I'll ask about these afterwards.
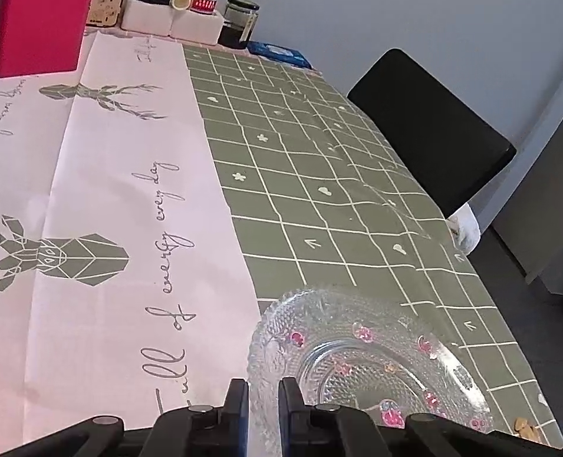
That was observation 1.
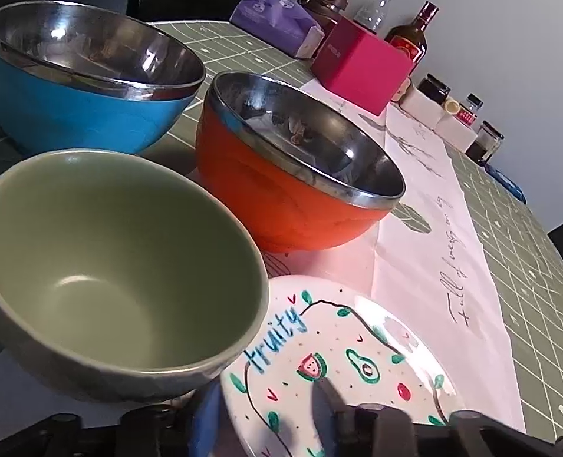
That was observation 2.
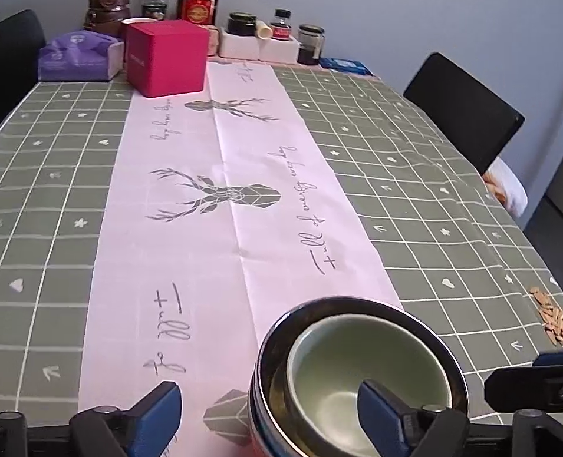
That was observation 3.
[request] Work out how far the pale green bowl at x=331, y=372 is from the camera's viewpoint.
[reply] Roughly 25 centimeters from the viewpoint.
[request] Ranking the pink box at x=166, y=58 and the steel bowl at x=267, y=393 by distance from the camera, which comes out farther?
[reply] That would be the pink box.
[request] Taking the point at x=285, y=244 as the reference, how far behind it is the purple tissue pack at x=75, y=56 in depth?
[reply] That's about 26 centimeters.
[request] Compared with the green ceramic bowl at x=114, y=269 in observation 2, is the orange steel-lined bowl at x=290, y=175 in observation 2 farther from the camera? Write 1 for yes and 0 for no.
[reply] 1
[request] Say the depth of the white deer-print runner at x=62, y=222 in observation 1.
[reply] The camera is 30 centimeters from the white deer-print runner at x=62, y=222 in observation 1.
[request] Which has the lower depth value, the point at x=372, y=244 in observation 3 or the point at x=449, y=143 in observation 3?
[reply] the point at x=372, y=244 in observation 3
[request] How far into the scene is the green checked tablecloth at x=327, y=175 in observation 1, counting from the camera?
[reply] It's roughly 51 centimeters from the lens.
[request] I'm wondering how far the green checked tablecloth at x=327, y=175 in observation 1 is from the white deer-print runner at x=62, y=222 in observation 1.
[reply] The distance is about 31 centimeters.
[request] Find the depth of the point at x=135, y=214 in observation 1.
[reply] Roughly 33 centimeters from the viewpoint.
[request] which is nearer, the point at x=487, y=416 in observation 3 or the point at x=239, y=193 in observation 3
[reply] That would be the point at x=487, y=416 in observation 3.
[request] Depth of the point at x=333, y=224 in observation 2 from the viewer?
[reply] Estimated at 22 centimeters.
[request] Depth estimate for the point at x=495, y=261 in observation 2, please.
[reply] Looks like 49 centimeters.
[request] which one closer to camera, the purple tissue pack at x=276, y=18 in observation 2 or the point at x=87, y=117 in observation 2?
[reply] The point at x=87, y=117 in observation 2 is nearer the lens.
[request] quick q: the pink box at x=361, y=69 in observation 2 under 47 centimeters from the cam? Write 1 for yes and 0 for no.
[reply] 0
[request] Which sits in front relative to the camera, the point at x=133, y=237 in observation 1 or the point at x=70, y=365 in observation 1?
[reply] The point at x=70, y=365 in observation 1 is nearer the lens.
